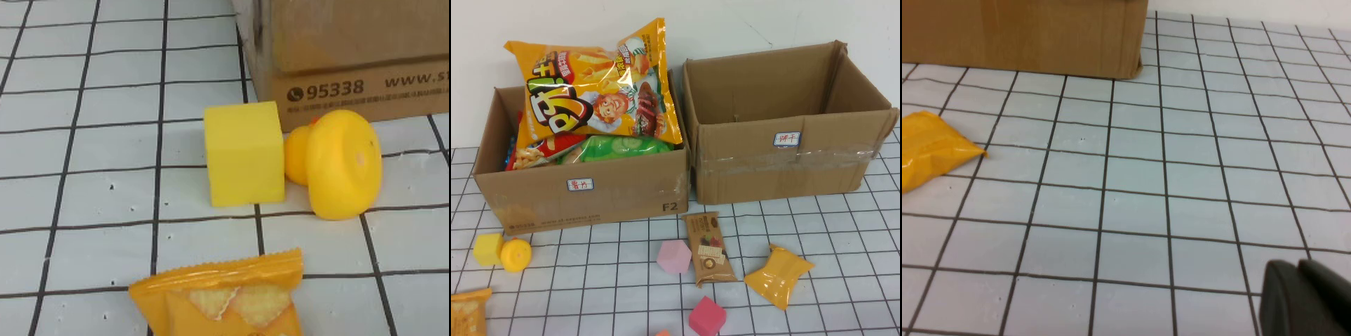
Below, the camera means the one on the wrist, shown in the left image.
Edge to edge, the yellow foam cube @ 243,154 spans 36 mm.
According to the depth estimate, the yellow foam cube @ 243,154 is 329 mm from the camera.
